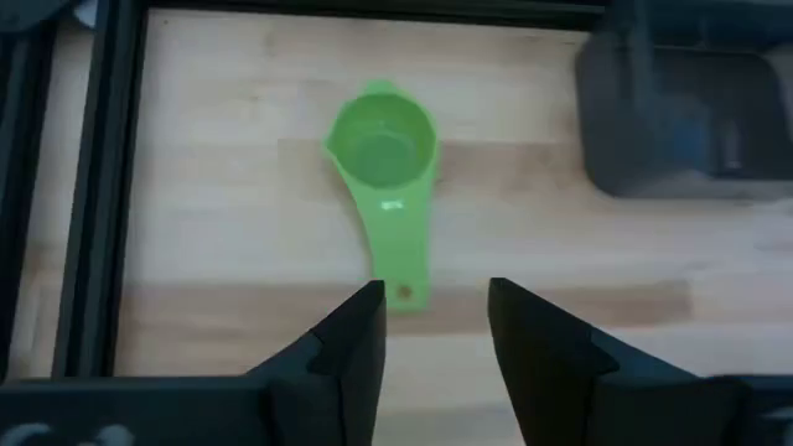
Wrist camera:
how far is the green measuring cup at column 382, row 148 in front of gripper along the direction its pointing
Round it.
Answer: 0.16 metres
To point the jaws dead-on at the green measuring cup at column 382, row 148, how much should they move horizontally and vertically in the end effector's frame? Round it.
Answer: 0.02 metres left; 0.02 metres up
